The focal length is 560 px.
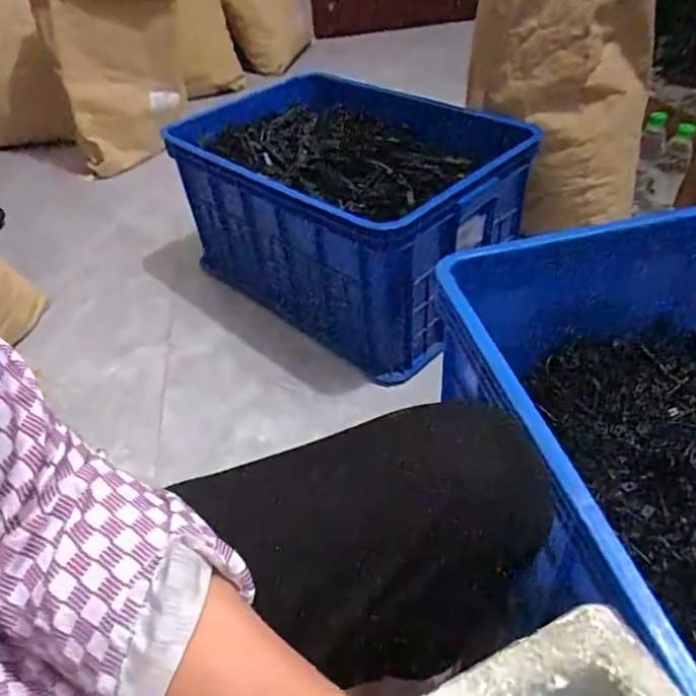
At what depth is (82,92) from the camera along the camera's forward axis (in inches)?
56.73

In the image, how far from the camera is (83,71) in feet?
4.603

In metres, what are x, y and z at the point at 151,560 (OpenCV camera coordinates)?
(-0.094, 0.102, 0.270)

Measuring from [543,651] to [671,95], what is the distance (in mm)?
1100

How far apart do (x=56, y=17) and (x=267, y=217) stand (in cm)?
88.4

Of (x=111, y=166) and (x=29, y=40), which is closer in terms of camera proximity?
(x=29, y=40)

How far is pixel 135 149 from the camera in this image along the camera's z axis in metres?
1.531

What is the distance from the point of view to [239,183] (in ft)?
2.967

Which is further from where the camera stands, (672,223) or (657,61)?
(657,61)

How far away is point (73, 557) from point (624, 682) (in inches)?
11.58

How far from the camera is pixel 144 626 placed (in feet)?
0.816

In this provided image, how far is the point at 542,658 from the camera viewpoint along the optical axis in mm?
316

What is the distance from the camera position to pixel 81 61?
1.395m

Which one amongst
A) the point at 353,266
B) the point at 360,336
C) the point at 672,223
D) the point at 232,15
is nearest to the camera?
the point at 672,223

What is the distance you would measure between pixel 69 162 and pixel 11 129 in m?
0.177

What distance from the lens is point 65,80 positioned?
4.612 ft

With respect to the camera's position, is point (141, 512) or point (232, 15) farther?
point (232, 15)

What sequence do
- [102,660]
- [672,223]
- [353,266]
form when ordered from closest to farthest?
[102,660], [672,223], [353,266]

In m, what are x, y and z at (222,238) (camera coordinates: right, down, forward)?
(-0.229, -0.199, 1.029)

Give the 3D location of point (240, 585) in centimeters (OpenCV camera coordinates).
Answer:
(-5.4, 12.0, 28.5)

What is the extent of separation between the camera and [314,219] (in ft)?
2.689

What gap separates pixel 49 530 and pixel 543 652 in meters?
0.273

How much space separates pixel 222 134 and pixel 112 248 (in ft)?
1.326
